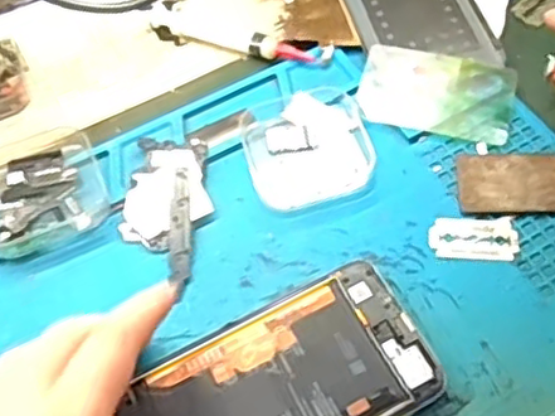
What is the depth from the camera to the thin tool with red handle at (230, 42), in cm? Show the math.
Edge pixels: (150, 25), (330, 60)
Real size parallel to the image plane ~ 11.0 cm
Apparent size = sqrt((330 - 150)**2 + (60 - 25)**2) = 183 px
Focal length ~ 800 px
Depth = focal length * real size / apparent size = 800 * 11.0 / 183 = 48.1 cm
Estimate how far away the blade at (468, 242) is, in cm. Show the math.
Edge pixels: (428, 239), (520, 240)
Real size parallel to the image plane ~ 4.5 cm
Apparent size = sqrt((520 - 428)**2 + (240 - 239)**2) = 92 px
Depth = focal length * real size / apparent size = 800 * 4.5 / 92 = 39.1 cm
